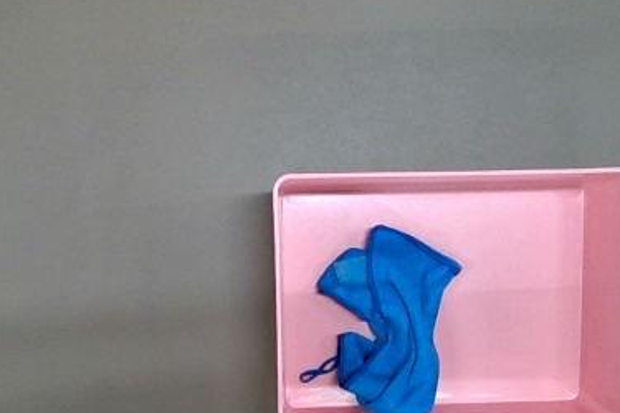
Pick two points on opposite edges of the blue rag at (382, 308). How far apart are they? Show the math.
Real size ≈ 17.3 cm
Opposite edges: (364, 407), (397, 230)
Size in pixels = √((397 - 364)² + (407 - 230)²) = 180 px
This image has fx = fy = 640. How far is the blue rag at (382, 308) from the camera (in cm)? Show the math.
Depth = focal length × real size / size in pixels = 640 × 17.3 / 180 = 61.5 cm
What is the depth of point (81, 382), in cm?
64.4
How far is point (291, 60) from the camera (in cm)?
61.3
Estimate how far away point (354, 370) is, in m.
0.629
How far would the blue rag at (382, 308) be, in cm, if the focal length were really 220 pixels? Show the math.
Depth = focal length × real size / size in pixels = 220 × 17.3 / 180 = 21.1 cm
